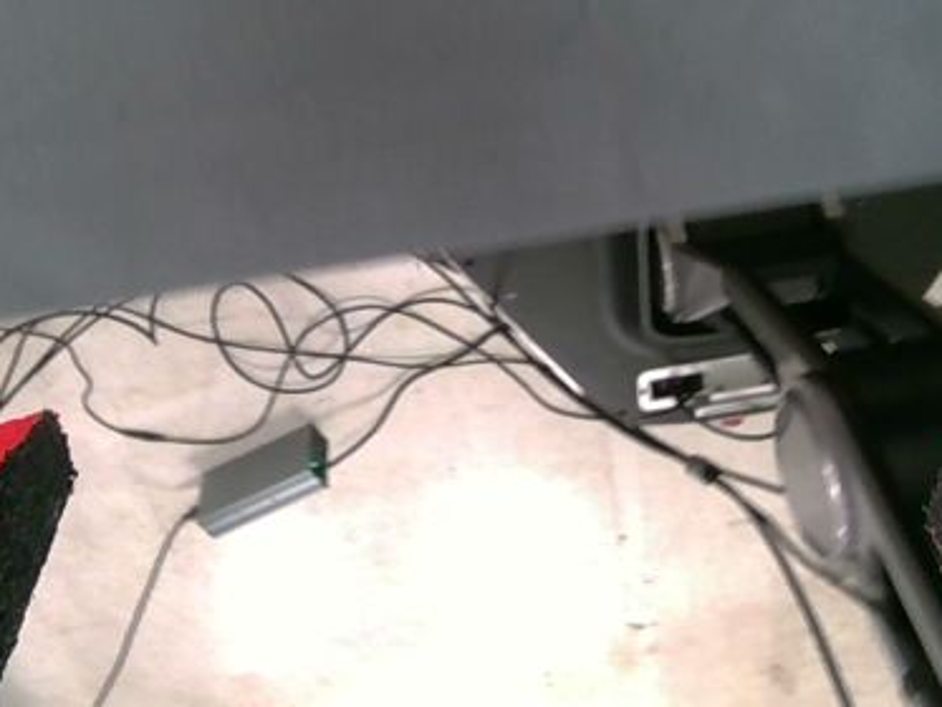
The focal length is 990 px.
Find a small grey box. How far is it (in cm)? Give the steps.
Position in the image: (286, 468)
Edge pixels: (198, 510), (326, 450)
Span in pixels = sqrt((326 - 198)^2 + (510 - 450)^2) = 141 px
Physical span: about 21.8 cm
Depth = focal length * physical span / span in pixels = 990 * 21.8 / 141 = 153.1 cm
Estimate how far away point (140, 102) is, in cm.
25.5
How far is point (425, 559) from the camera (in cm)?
167.7
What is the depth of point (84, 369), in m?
1.42
